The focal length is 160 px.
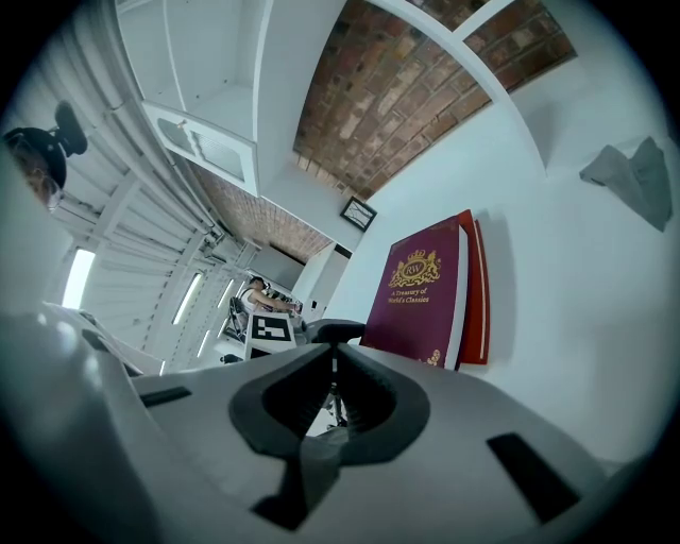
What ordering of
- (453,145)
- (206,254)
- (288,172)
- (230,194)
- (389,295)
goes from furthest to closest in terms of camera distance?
(206,254), (230,194), (288,172), (453,145), (389,295)

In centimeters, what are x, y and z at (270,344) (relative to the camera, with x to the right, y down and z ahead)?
(-7.9, 8.9, 16.9)

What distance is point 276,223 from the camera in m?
1.715

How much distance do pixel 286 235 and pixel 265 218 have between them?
33.2cm

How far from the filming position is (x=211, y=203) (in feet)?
6.717

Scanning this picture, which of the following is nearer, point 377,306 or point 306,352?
point 306,352

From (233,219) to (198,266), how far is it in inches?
68.21

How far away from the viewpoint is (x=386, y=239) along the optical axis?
55.1cm

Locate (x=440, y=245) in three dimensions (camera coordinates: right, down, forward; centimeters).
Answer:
(14.7, -3.3, 20.8)

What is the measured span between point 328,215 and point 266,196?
297mm

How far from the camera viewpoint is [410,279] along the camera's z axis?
230 mm

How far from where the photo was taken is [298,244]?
205.6 cm

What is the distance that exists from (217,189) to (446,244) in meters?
2.225

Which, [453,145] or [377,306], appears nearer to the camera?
[377,306]

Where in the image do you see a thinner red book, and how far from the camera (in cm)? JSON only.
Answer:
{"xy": [479, 287], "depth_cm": 17.6}

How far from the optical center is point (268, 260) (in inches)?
102.16

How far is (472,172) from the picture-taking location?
279mm

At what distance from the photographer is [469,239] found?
0.217m
